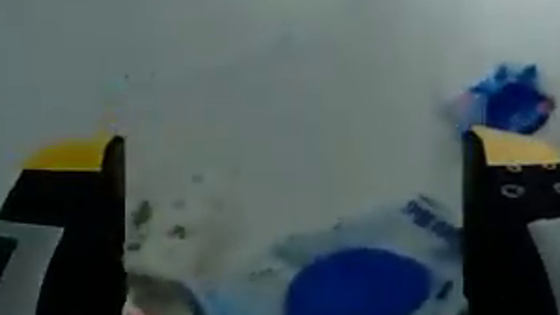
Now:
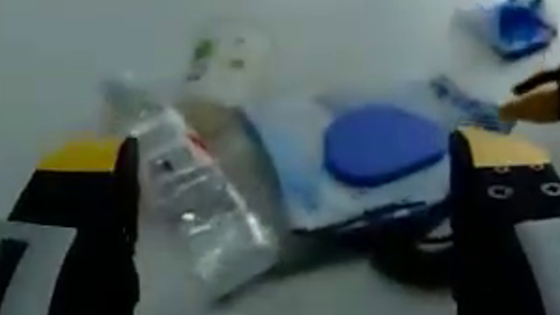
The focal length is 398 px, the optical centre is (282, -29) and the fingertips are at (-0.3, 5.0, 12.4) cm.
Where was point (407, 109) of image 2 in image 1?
[380, 246]
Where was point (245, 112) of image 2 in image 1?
[192, 289]
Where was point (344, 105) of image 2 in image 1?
[308, 254]
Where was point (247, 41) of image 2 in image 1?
[191, 199]
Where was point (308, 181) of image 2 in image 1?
out of view
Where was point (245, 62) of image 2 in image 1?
[188, 229]
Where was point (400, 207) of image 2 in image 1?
out of view
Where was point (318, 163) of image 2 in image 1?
out of view
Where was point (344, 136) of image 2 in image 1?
[307, 296]
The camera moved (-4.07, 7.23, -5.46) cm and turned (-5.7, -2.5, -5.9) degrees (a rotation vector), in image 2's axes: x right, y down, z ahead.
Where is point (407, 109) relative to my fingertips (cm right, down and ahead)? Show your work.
In image 1: (380, 246)
Lens distortion: too large to triangulate
Depth ≈ 31.7 cm
Right of the camera ≈ 10.8 cm
Down from the camera ≈ 11.9 cm
Offset = (right, down, depth) - fingertips = (10.8, 11.9, 31.7) - (-0.3, 5.0, 12.4) = (11.1, 6.9, 19.3) cm
Between the fingers? no
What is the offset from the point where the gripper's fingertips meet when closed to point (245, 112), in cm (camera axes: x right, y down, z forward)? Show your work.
In image 1: (192, 289)
Lens distortion: too large to triangulate
Depth ≈ 25.4 cm
Right of the camera ≈ -2.5 cm
Down from the camera ≈ 9.5 cm
Offset = (right, down, depth) - fingertips = (-2.5, 9.5, 25.4) - (-0.3, 5.0, 12.4) = (-2.2, 4.5, 13.0) cm
Between the fingers? no
